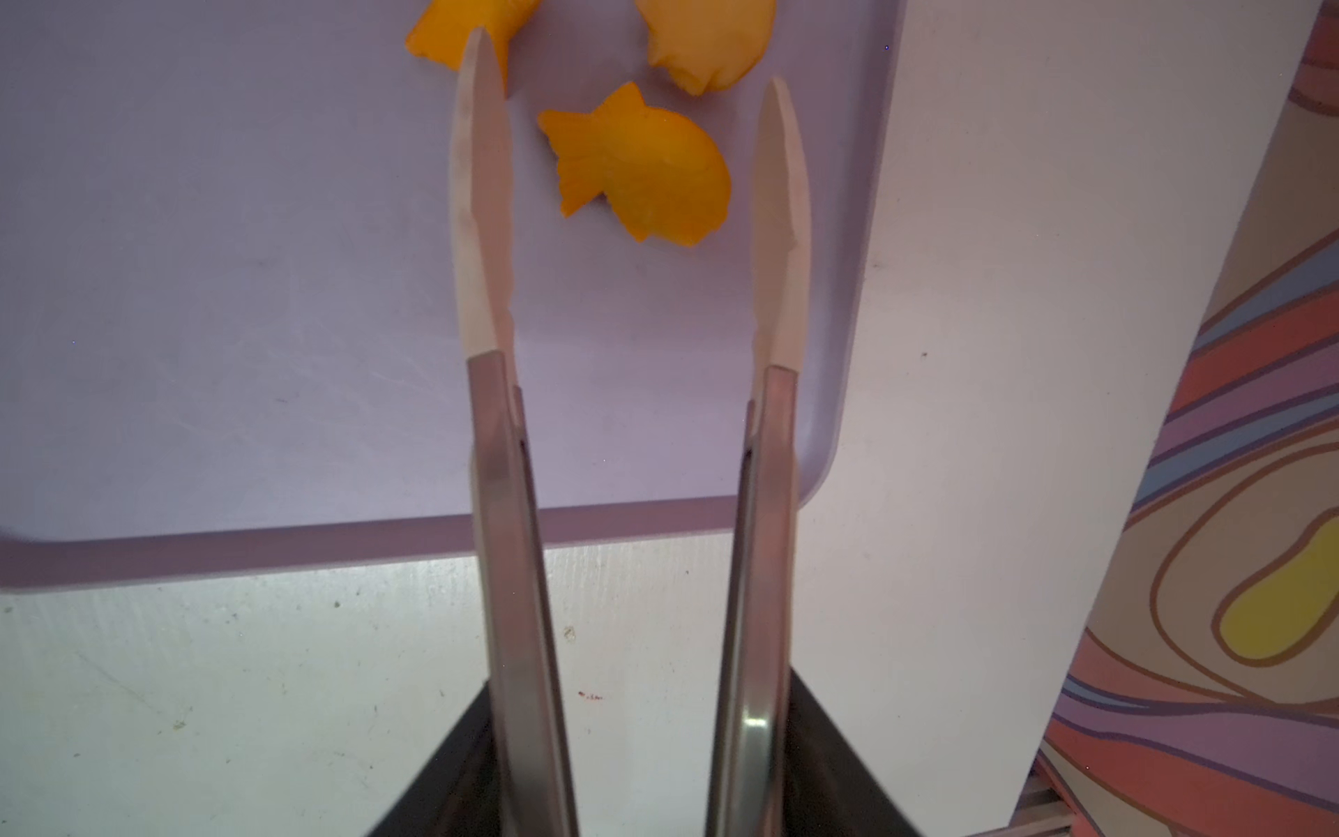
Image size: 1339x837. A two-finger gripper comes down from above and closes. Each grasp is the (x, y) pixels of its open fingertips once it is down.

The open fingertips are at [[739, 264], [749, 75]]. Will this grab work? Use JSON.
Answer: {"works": false, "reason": "slips"}

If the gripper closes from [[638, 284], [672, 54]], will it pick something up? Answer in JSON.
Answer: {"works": true}

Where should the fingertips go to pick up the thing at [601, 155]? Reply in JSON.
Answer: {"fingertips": [[570, 60], [711, 264]]}

